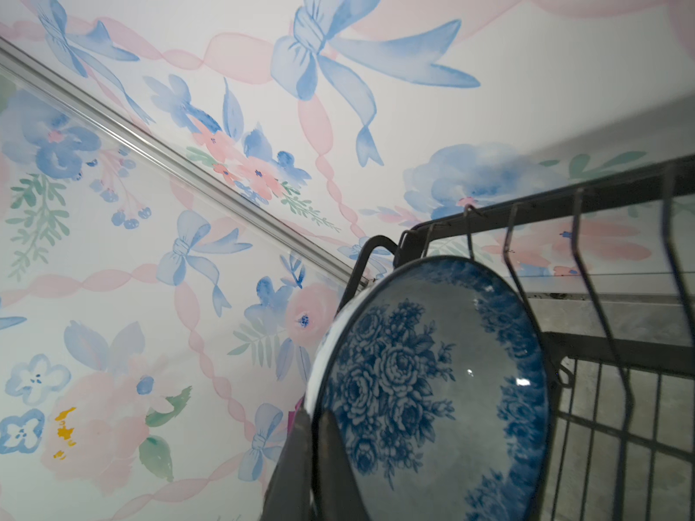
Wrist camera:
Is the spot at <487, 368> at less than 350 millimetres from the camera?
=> yes
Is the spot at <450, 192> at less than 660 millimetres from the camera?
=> yes
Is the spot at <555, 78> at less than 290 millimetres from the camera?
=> yes
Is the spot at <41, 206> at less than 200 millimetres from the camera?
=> no
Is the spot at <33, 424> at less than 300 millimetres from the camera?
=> no
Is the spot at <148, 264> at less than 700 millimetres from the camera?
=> yes
